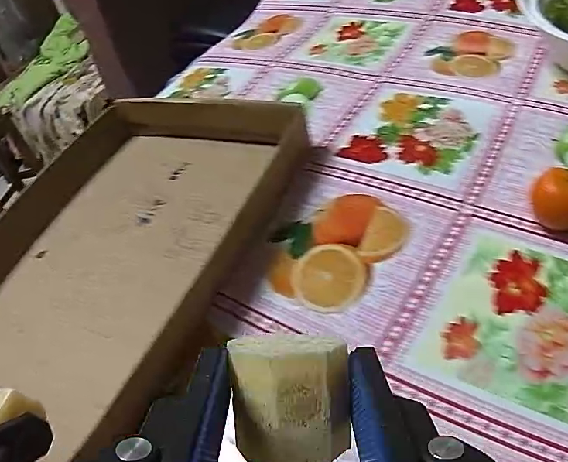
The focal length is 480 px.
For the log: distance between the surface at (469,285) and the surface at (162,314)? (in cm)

Approximately 17.4 cm.

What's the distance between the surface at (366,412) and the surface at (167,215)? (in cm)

About 26.6 cm apart.

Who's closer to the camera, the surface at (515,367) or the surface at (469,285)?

The surface at (515,367).

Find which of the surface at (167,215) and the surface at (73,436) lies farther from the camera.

The surface at (167,215) is deeper.

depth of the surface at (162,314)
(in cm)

27.2 cm from the camera.

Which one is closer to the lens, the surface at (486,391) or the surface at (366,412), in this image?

The surface at (366,412), by the look of it.

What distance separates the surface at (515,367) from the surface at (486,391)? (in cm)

They're about 1.9 cm apart.

